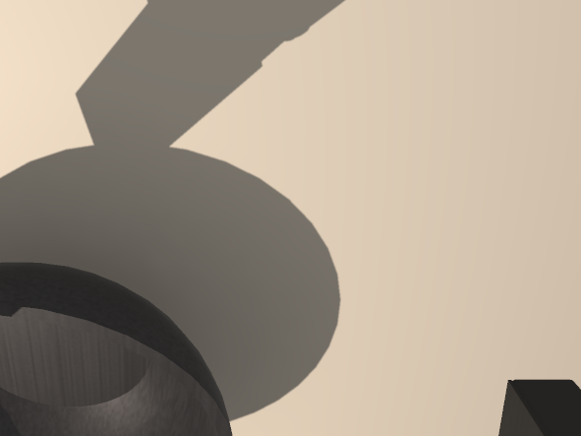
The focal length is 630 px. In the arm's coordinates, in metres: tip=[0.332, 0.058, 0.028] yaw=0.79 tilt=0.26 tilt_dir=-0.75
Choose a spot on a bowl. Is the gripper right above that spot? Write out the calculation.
Bowl: at (25, 359)
Spot straight below the gripper: (199, 207)
Offset right in the image ≈ -0.050 m
Offset up in the image ≈ -0.049 m
Image right, in the arm's axes = (cos(yaw), sin(yaw)) = (cos(0.79), sin(0.79)) = (0.704, 0.710)
Image up, in the arm's axes = (-sin(yaw), cos(yaw)) = (-0.710, 0.704)
Move = offset right × image right + offset up × image up = -0.050 × (0.704, 0.710) + (-0.049) × (-0.710, 0.704) = (0.000, -0.070) m
New position = tip + move = (0.332, 0.058) + (0.000, -0.070) = (0.332, -0.012) m
Distance to move = √(0.000² + (-0.070)²) = 0.070 m
Lined up (within 0.02 m)? 0.070 ≥ 0.02, so no
